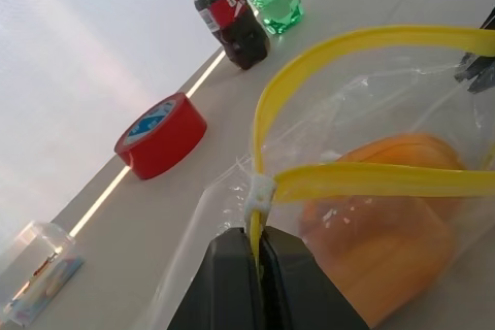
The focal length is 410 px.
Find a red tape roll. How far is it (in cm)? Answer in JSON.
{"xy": [171, 128], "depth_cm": 46.5}
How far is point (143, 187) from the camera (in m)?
0.484
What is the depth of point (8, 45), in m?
0.739
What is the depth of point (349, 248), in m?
0.163
